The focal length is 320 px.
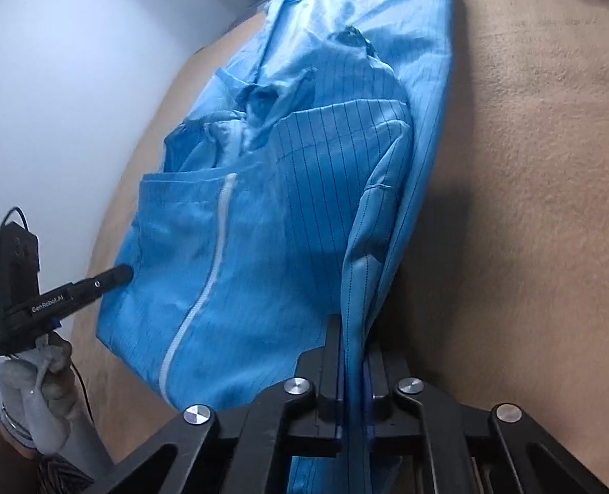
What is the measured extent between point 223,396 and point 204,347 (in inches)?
1.26

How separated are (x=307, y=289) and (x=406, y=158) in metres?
0.07

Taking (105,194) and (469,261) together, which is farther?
(105,194)

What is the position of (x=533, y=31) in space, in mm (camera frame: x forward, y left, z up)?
(131, -143, 140)

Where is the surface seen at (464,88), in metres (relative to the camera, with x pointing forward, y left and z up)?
(0.150, -0.089, 0.091)

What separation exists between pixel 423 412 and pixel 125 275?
270 millimetres

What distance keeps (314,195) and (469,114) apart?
9.7 centimetres

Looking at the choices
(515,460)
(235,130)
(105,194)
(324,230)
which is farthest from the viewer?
(105,194)

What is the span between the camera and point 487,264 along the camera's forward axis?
0.366 ft

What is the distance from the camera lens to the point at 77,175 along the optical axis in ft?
1.60

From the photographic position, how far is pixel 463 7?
17.9 cm

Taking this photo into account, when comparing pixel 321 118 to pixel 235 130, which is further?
pixel 235 130

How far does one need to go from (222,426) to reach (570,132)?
17.6 cm

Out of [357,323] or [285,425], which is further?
[357,323]

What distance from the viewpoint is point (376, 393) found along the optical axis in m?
0.07

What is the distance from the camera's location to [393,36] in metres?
0.17

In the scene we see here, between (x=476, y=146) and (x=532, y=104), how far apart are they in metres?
0.04

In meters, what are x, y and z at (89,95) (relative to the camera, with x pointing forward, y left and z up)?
(0.478, 0.437, 0.291)

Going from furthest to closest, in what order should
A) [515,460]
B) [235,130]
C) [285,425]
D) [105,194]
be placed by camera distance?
[105,194]
[235,130]
[285,425]
[515,460]

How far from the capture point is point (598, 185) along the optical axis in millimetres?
87

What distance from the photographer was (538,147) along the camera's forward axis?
0.11 meters

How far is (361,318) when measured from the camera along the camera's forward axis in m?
0.10

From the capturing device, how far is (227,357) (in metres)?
0.16
